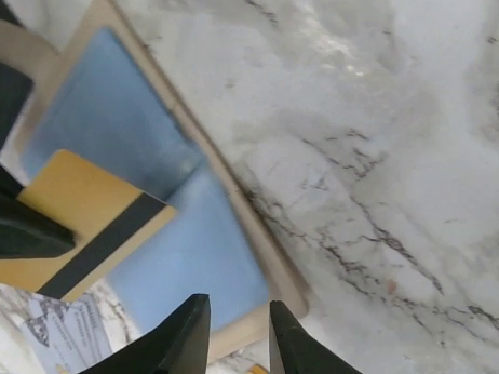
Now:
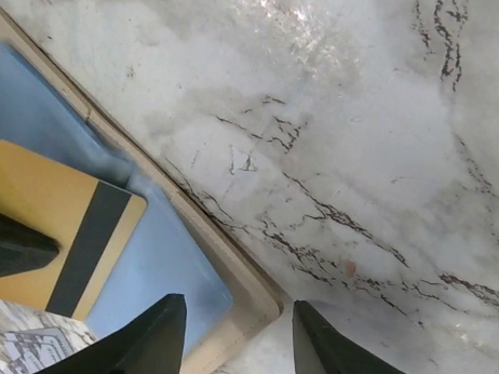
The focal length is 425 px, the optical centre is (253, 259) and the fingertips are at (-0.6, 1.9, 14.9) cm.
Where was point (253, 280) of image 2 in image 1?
[287, 279]
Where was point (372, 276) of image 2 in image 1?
[409, 296]
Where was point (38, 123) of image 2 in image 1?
[121, 109]
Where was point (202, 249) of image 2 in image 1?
[249, 244]
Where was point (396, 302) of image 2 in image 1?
[426, 322]
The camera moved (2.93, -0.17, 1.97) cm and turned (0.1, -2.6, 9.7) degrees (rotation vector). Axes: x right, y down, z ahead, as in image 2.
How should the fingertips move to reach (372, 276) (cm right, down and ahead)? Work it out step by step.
Match in image 1: (409, 296)
Lens distortion: small
Corrected for the turn = (409, 296) rotated by (-0.1, 2.6, -9.7) degrees = (435, 268)
Parallax in x = 435 - 372 = 63 px
Pixels from centre = 435 - 253 = 182 px
Depth = (focal length * move right - pixels from centre * move ahead) / parallax = (425 * 2.93 - 182 * 1.97) / 63 = (1245.25 - 358.54) / 63 = 886.71 / 63 = 14.1 cm
Right of the camera = (x - centre x) * depth / focal length = (372 - 253) * 14.1 / 425 = 3.9 cm
Down from the camera = (y - centre y) * depth / focal length = (276 - 259) * 14.1 / 425 = 0.6 cm
From the fingertips = (right, down, depth) - fingertips = (3.9, 0.6, 14.1) - (-0.6, 1.9, 14.9) = (4.5, -1.3, -0.8) cm
Would closing now pinch that exact spot? maybe
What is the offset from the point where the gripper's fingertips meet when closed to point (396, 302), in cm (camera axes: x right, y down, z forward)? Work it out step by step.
Match in image 1: (426, 322)
Lens distortion: small
Corrected for the turn = (426, 322) rotated by (-0.1, 2.6, -9.7) degrees = (457, 292)
Parallax in x = 457 - 396 = 61 px
Pixels from centre = 457 - 253 = 204 px
Depth = (focal length * move right - pixels from centre * move ahead) / parallax = (425 * 2.93 - 204 * 1.97) / 61 = (1245.25 - 401.88) / 61 = 843.37 / 61 = 13.8 cm
Right of the camera = (x - centre x) * depth / focal length = (396 - 253) * 13.8 / 425 = 4.6 cm
Down from the camera = (y - centre y) * depth / focal length = (302 - 259) * 13.8 / 425 = 1.4 cm
From the fingertips = (right, down, depth) - fingertips = (4.6, 1.4, 13.8) - (-0.6, 1.9, 14.9) = (5.2, -0.5, -1.1) cm
Would closing now pinch that exact spot? no
